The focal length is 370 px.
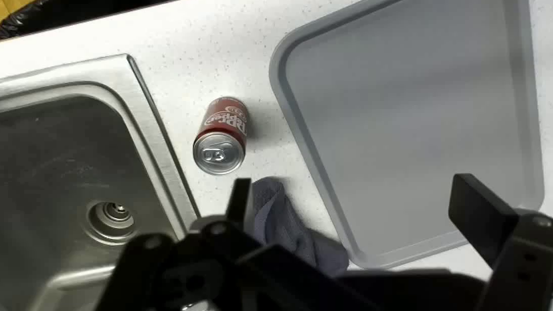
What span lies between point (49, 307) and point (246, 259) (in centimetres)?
84.7

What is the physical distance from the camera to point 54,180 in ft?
2.177

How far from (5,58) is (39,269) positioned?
49.9cm

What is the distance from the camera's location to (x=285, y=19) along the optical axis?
42.7 centimetres

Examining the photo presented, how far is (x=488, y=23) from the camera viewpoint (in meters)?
0.431

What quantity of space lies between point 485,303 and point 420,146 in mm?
462

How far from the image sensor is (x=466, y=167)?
1.723ft

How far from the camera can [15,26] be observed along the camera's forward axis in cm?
78.8

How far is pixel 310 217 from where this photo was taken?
0.564m

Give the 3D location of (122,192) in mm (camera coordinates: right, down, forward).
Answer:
(-282, 68, 685)

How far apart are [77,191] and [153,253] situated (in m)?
0.665

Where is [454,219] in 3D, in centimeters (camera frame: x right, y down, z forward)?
(7.6, 2.8, 15.9)

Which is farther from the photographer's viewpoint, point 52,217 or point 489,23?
point 52,217

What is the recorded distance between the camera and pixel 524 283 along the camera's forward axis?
0.084 meters

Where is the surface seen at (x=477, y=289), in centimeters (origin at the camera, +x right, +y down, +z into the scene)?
(5.0, 3.3, 9.1)

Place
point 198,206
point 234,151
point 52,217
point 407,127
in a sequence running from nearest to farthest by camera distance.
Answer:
point 234,151
point 407,127
point 198,206
point 52,217

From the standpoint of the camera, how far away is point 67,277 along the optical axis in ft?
2.547

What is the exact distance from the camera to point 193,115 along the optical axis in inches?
18.88

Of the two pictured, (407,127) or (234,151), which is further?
(407,127)

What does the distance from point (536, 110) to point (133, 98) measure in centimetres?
51.6

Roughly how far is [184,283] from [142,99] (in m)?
0.386

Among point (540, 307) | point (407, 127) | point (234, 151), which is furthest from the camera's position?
point (407, 127)

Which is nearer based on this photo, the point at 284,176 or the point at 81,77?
the point at 81,77
